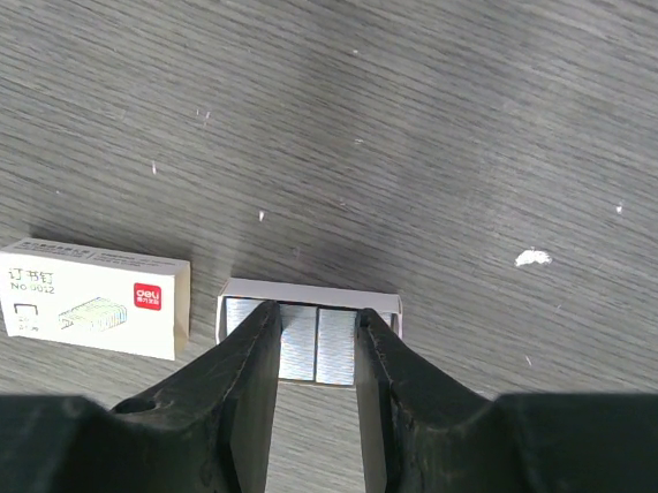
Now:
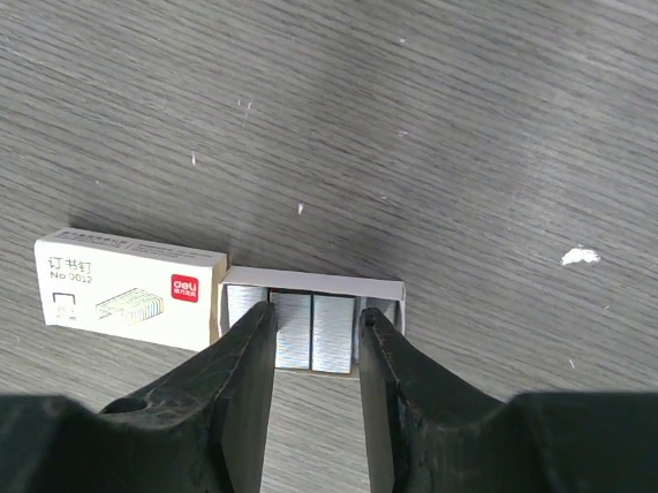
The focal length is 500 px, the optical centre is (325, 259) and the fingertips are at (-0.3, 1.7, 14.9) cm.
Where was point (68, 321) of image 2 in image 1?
[31, 332]
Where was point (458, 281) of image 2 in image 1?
[417, 284]
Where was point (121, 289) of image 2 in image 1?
[84, 299]
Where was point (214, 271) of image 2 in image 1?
[177, 279]
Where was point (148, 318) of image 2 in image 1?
[111, 327]
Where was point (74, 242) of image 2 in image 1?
[35, 252]
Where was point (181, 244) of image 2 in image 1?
[144, 253]
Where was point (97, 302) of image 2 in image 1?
[59, 312]
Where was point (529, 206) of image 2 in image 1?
[483, 210]
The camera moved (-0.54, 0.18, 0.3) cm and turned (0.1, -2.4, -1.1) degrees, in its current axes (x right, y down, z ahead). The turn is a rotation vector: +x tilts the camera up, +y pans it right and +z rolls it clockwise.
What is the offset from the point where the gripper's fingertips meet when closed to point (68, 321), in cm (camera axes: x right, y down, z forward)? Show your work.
In image 1: (31, 332)
Lens distortion: small, but the shift is too small to rely on once the turn is undone
Estimated depth ≈ 15.8 cm
Right of the camera = (x - centre x) · depth / focal length = (68 - 325) · 15.8 / 500 = -8.1 cm
Down from the camera = (y - centre y) · depth / focal length = (321 - 259) · 15.8 / 500 = 2.0 cm
From the fingertips = (right, down, depth) - fingertips = (-8.1, 2.0, 15.8) - (-0.3, 1.7, 14.9) = (-7.8, 0.3, 0.9) cm
Would closing now pinch that exact spot? no
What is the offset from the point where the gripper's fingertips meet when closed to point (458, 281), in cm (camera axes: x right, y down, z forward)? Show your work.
In image 1: (417, 284)
Lens distortion: small
Corrected for the turn = (417, 284) rotated by (-0.1, 2.4, 1.1) degrees = (438, 287)
Shift in x = 438 - 458 = -20 px
Pixels from centre = 438 - 325 = 113 px
Depth = (focal length · move right - pixels from centre · move ahead) / shift = (500 · (-0.54) - 113 · 0.3) / (-20) = (-270 - 33.9) / (-20) = -303.9 / (-20) = 15.2 cm
Right of the camera = (x - centre x) · depth / focal length = (458 - 325) · 15.2 / 500 = 4.0 cm
Down from the camera = (y - centre y) · depth / focal length = (281 - 259) · 15.2 / 500 = 0.7 cm
From the fingertips = (right, down, depth) - fingertips = (4.0, 0.7, 15.2) - (-0.3, 1.7, 14.9) = (4.3, -1.0, 0.3) cm
Would closing now pinch that exact spot? maybe
